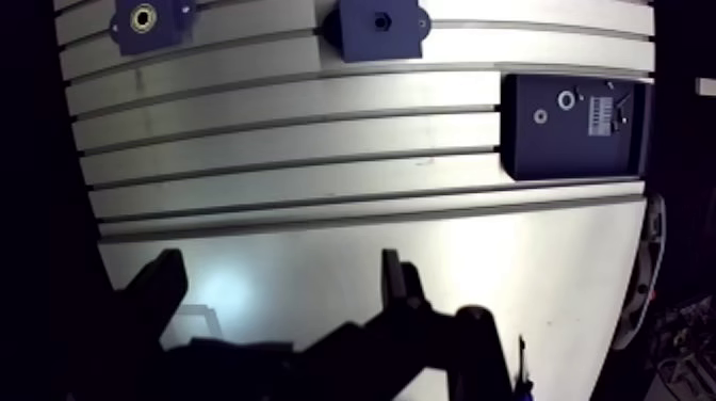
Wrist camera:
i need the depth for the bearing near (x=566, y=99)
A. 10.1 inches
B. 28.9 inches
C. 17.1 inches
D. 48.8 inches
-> C
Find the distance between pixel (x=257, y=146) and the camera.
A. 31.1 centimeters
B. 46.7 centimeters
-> B
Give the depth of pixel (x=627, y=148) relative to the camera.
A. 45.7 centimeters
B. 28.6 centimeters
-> A
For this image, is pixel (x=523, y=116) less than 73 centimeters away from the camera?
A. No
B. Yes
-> B
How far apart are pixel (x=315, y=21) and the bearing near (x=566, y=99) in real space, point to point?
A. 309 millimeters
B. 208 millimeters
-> A
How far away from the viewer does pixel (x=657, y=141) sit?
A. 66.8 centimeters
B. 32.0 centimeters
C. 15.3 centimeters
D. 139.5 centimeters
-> D
